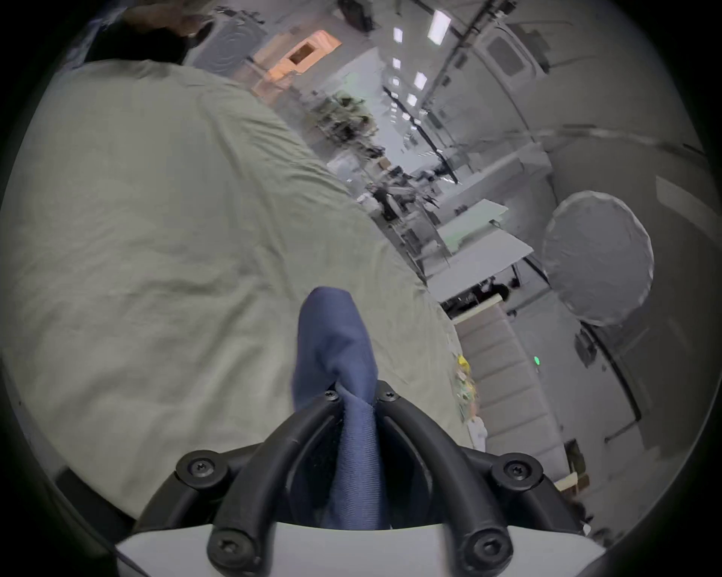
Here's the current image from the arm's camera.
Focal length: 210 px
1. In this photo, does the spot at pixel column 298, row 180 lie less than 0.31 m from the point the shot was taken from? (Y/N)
N
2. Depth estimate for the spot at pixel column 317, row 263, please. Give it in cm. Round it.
It's roughly 43 cm from the lens.
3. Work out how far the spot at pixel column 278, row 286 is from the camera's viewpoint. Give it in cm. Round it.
Around 31 cm.
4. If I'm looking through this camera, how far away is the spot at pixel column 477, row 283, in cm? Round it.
That's 269 cm.
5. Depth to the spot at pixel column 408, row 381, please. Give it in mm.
Around 492 mm.
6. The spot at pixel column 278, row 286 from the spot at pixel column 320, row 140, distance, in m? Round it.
roughly 4.65 m
